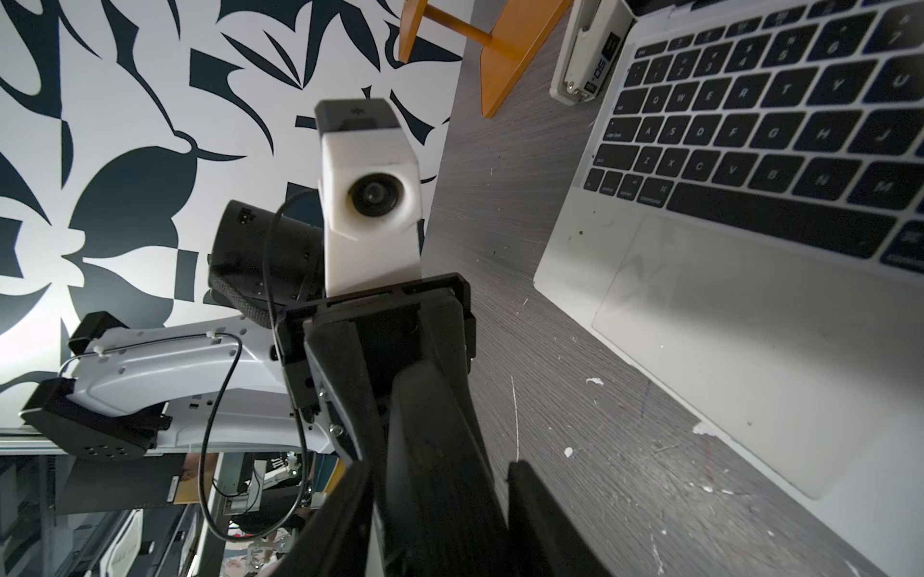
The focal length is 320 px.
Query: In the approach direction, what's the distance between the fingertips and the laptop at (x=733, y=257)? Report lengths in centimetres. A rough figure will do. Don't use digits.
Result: Ten centimetres.
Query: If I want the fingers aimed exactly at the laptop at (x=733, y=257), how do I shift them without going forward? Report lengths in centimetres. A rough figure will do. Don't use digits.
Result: Right by fifteen centimetres; up by three centimetres.
